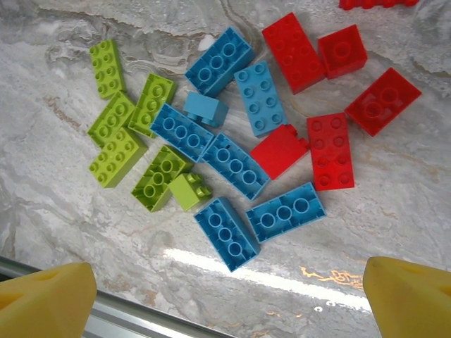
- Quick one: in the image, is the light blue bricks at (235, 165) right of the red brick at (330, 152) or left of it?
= left
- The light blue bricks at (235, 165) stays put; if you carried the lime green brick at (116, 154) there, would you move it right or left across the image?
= right
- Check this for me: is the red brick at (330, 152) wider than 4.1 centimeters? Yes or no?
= No.
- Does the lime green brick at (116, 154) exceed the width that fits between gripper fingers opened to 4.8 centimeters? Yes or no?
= No.
